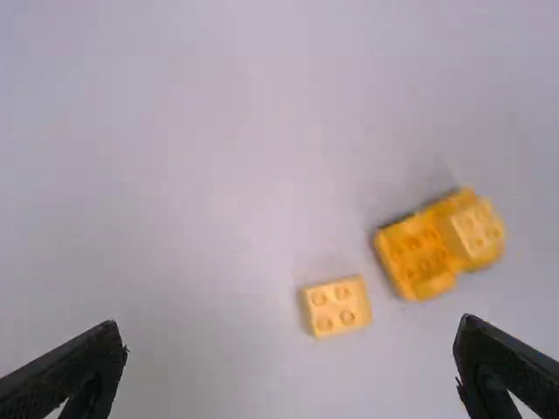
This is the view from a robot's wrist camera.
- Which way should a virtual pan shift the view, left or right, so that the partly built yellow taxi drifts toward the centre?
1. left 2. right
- 2. right
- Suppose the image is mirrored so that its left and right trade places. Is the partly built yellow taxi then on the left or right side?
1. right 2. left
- 2. left
